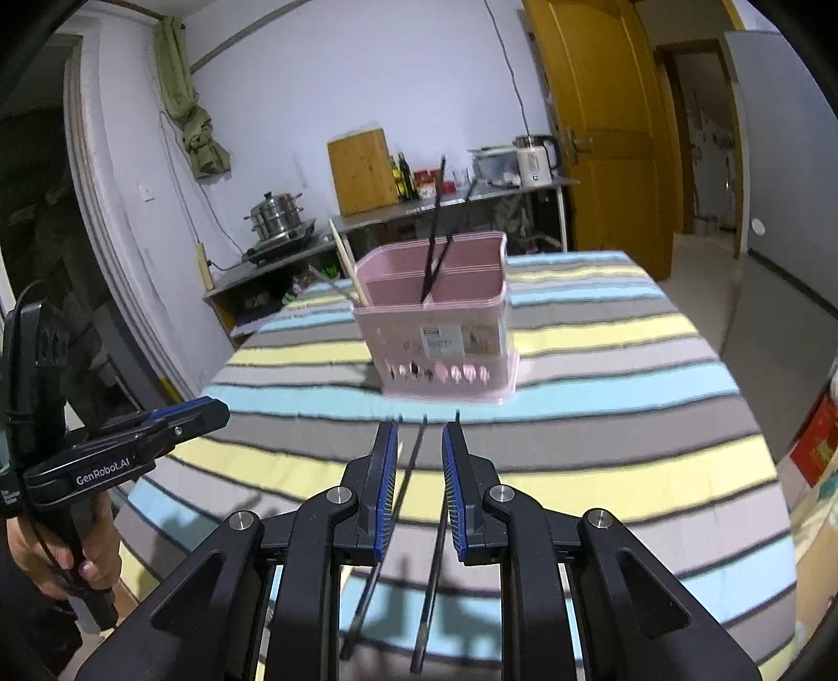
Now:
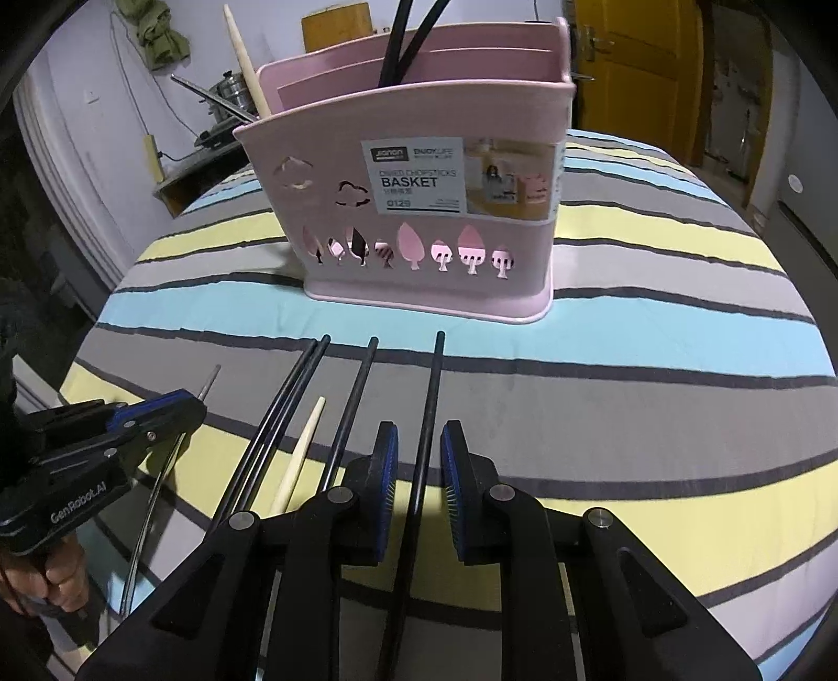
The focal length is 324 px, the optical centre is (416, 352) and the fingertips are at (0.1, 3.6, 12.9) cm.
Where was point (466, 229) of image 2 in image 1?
[465, 362]
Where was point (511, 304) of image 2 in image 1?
[492, 394]
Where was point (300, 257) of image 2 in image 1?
[381, 376]
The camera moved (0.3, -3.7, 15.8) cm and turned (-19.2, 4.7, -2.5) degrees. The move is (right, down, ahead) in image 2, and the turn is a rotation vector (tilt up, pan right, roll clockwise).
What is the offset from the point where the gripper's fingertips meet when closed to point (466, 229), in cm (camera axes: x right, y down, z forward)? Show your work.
Match in image 1: (465, 362)
Lens distortion: small
With the camera's turn undone = (465, 362) rotated by (19.2, -4.7, 2.5) degrees = (441, 252)
Parallax in x = 441 − 466 = -25 px
Pixels from centre = 441 − 416 = 25 px
Depth = (focal length × move right − pixels from centre × move ahead) / parallax = (324 × 0.3 − 25 × 15.8) / (-25) = (97.2 − 395) / (-25) = -297.8 / (-25) = 11.9 cm
Right of the camera ≈ 2.0 cm
Down from the camera ≈ -4.8 cm
Offset = (right, down, depth) − fingertips = (2.0, -4.8, 11.9) − (0.1, 3.6, 12.9) = (1.9, -8.4, -1.0) cm
Is that point where the fingertips would close? no
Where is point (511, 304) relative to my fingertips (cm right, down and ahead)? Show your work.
Match in image 1: (492, 394)
Lens distortion: small
With the camera's turn undone = (492, 394) rotated by (19.2, -4.7, 2.5) degrees = (465, 287)
Parallax in x = 465 − 511 = -46 px
Pixels from centre = 465 − 416 = 49 px
Depth = (focal length × move right − pixels from centre × move ahead) / parallax = (324 × 0.3 − 49 × 15.8) / (-46) = (97.2 − 774.2) / (-46) = -677 / (-46) = 14.7 cm
Right of the camera ≈ 4.5 cm
Down from the camera ≈ -2.2 cm
Offset = (right, down, depth) − fingertips = (4.5, -2.2, 14.7) − (0.1, 3.6, 12.9) = (4.4, -5.8, 1.8) cm
Is that point where the fingertips would close? no
